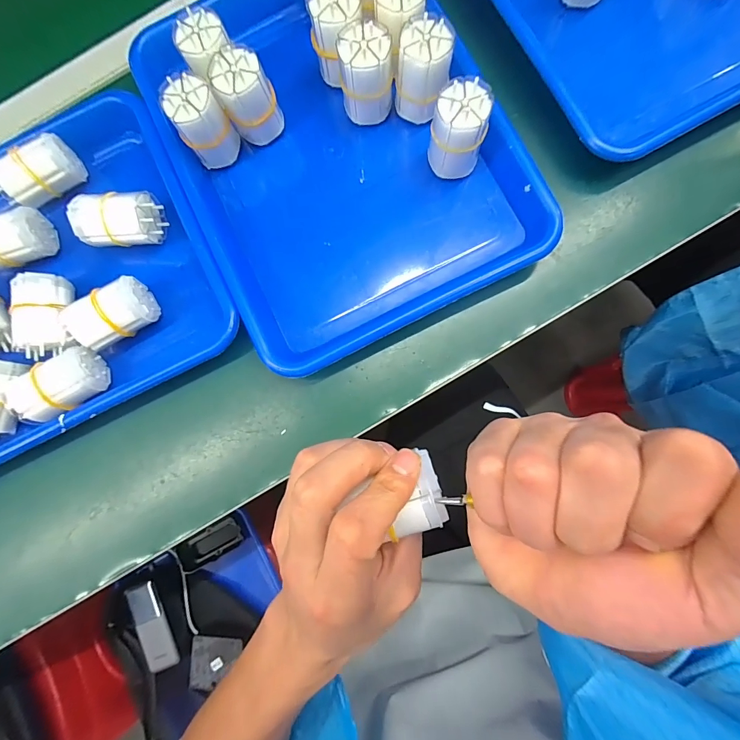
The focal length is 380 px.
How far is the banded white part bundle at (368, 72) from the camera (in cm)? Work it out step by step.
Edge pixels: (364, 19), (369, 126)
Real size ≈ 8.2 cm
Apparent size = √((369 − 364)² + (126 − 19)²) = 107 px
Distance = focal length × real size ÷ apparent size = 380 × 8.2 ÷ 107 = 29.1 cm
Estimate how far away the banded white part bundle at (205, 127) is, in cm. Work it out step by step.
Edge pixels: (173, 76), (228, 166)
Real size ≈ 8.4 cm
Apparent size = √((228 − 173)² + (166 − 76)²) = 105 px
Distance = focal length × real size ÷ apparent size = 380 × 8.4 ÷ 105 = 30.4 cm
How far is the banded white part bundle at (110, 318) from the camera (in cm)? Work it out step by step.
Edge pixels: (68, 336), (153, 293)
Real size ≈ 7.3 cm
Apparent size = √((153 − 68)² + (336 − 293)²) = 95 px
Distance = focal length × real size ÷ apparent size = 380 × 7.3 ÷ 95 = 29.2 cm
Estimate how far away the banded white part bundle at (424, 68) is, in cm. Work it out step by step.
Edge pixels: (430, 13), (417, 124)
Real size ≈ 8.6 cm
Apparent size = √((430 − 417)² + (124 − 13)²) = 112 px
Distance = focal length × real size ÷ apparent size = 380 × 8.6 ÷ 112 = 29.2 cm
